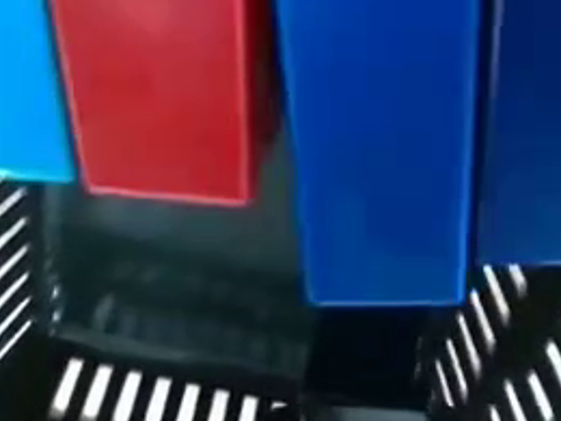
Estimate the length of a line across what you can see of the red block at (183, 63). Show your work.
Real size ≈ 1.8 cm
Edges: (61, 63), (270, 63)
Size in pixels = 270 - 61 = 209 px
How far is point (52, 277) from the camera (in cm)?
15.8
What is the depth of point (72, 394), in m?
0.16
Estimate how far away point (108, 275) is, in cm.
15.7
